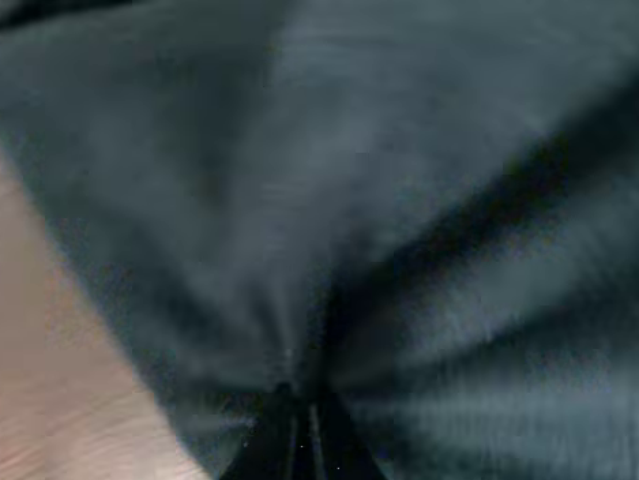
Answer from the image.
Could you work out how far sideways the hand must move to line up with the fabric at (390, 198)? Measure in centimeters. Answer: 2.1 cm to the right
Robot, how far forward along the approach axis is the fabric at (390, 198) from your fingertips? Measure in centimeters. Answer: 3.1 cm
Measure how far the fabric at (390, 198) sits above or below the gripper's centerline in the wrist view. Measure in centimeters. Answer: 3.6 cm up
